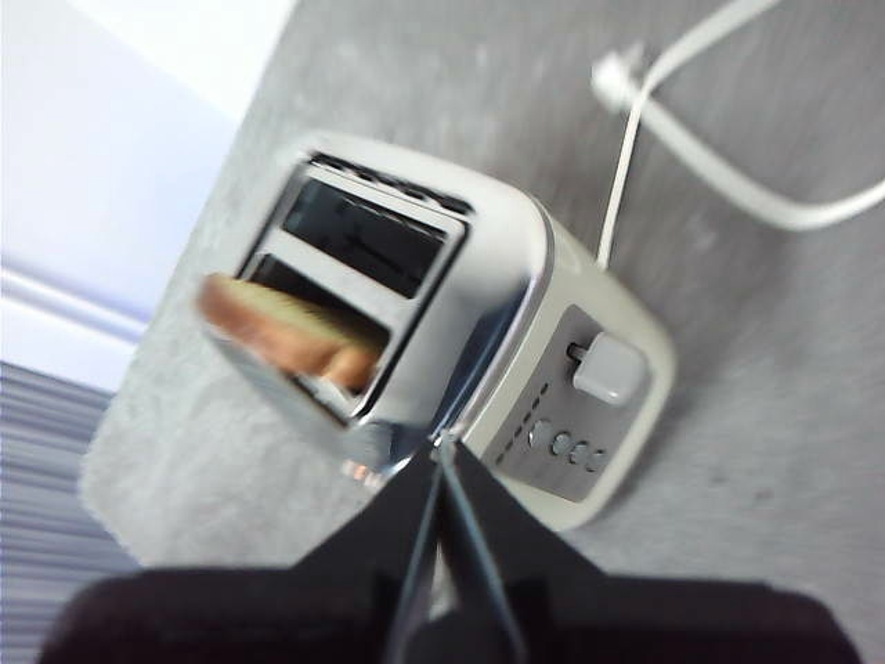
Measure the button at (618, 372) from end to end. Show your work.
True size ~ 2.6 cm
Edges: (583, 357), (641, 383)
Size in pixels = sqrt((641 - 583)**2 + (383 - 357)**2) = 64 px
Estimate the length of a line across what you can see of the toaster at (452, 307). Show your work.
True size ~ 14.9 cm
Edges: (369, 485), (510, 187)
Size in pixels = sqrt((510 - 369)**2 + (485 - 187)**2) = 330 px
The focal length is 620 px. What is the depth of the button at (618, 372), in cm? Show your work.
Distance = focal length * true size / size in pixels = 620 * 2.6 / 64 = 25.2 cm
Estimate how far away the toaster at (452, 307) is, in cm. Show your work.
Distance = focal length * true size / size in pixels = 620 * 14.9 / 330 = 28.0 cm
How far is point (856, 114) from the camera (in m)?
0.378
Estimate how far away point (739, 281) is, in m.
0.387
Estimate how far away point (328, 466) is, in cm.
55.1
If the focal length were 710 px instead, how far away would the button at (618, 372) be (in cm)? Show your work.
Distance = focal length * true size / size in pixels = 710 * 2.6 / 64 = 28.8 cm
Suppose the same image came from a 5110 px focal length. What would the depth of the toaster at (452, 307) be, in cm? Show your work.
Distance = focal length * true size / size in pixels = 5110 * 14.9 / 330 = 230.7 cm
